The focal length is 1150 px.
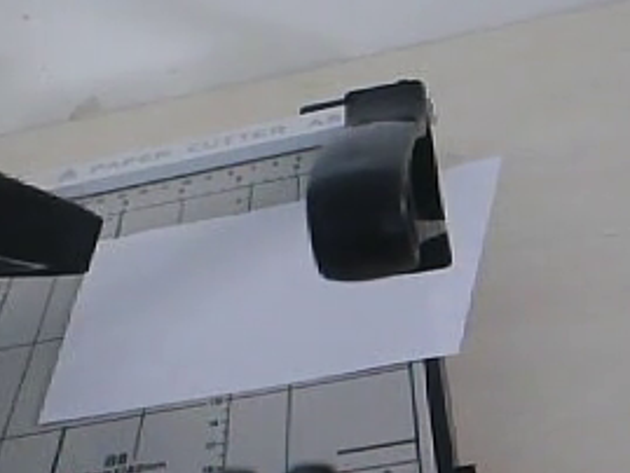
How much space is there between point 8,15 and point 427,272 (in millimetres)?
339

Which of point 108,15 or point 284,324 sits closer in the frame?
point 284,324

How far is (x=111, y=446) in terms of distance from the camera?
375 mm

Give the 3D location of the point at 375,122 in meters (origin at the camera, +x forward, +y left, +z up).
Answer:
(0.482, -0.025, 0.047)

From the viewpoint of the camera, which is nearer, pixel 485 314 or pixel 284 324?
pixel 284 324

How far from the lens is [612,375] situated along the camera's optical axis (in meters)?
0.40

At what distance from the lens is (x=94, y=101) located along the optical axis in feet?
2.19

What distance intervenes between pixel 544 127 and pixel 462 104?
53mm

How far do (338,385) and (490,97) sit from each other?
253 millimetres

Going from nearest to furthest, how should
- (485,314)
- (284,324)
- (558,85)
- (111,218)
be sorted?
(284,324) < (485,314) < (111,218) < (558,85)

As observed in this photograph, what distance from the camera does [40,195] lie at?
369mm

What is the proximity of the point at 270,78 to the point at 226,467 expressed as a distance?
0.34 m

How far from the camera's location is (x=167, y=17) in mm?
634

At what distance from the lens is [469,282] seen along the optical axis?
1.298 ft

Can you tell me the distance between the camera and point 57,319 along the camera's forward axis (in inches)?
17.33

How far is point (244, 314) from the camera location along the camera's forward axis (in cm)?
41.2

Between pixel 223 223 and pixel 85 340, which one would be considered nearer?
pixel 85 340

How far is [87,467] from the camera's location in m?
0.37

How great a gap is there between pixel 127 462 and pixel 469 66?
327 mm

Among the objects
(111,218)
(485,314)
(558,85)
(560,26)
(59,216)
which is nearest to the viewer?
(59,216)

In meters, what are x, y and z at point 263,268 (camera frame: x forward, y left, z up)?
(0.432, 0.019, -0.012)

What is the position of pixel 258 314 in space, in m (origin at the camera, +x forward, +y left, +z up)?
(0.410, 0.020, -0.028)

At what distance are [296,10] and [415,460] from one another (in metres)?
0.35
